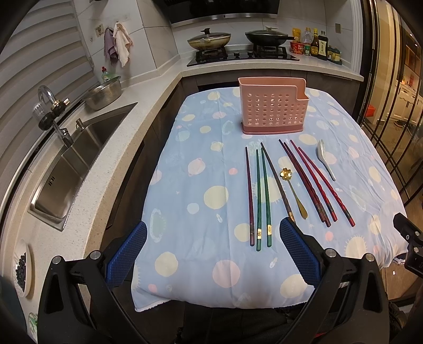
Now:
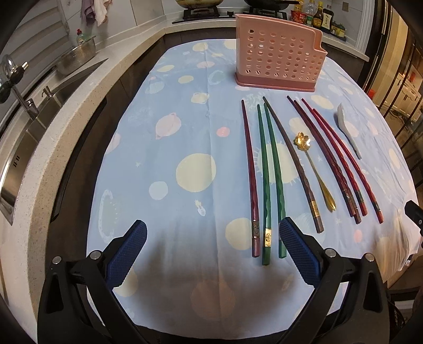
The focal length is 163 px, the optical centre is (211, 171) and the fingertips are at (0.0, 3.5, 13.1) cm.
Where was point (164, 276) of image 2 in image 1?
[195, 259]
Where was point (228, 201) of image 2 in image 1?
[236, 214]
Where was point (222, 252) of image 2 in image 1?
[232, 243]
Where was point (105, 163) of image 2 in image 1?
[151, 191]
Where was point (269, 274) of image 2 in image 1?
[261, 256]
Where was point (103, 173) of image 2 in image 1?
[150, 198]
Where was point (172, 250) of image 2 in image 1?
[201, 243]
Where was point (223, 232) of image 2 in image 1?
[232, 232]
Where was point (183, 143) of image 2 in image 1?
[207, 179]
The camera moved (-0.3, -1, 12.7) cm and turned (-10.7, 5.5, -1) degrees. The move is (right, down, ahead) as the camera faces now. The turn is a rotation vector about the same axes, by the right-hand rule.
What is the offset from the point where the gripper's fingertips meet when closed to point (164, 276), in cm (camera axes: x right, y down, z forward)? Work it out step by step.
Same point in image 1: (195, 259)
Lens distortion: too large to triangulate
Depth ≈ 14.1 cm
Right of the camera ≈ -5.1 cm
Down from the camera ≈ 11.0 cm
From the fingertips = (right, down, depth) - fingertips = (-5.1, 11.0, 14.1) - (0.0, 3.5, 13.1) = (-5.1, 7.5, 1.0) cm
If I closed now, would that point be between the fingertips? no
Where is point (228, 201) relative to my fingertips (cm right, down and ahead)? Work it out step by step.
Same point in image 1: (236, 214)
Lens distortion: small
With the camera's turn undone = (236, 214) rotated by (10.7, -5.5, 1) degrees = (219, 183)
Disparity in y = 183 - 201 = -18 px
Pixels from centre = 183 - 171 = 12 px
Depth = (focal length × move down - pixels from centre × move ahead) / disparity = (163 × (-1) - 12 × 12.7) / (-18) = (-163 - 152.4) / (-18) = -315.4 / (-18) = 17.5 cm
Right of the camera = (x - centre x) × depth / focal length = (228 - 211) × 17.5 / 163 = 1.8 cm
Down from the camera = (y - centre y) × depth / focal length = (201 - 171) × 17.5 / 163 = 3.2 cm
From the fingertips = (right, down, depth) - fingertips = (1.8, 3.2, 17.5) - (0.0, 3.5, 13.1) = (1.8, -0.3, 4.4) cm
If I closed now, would that point be between the fingertips? no
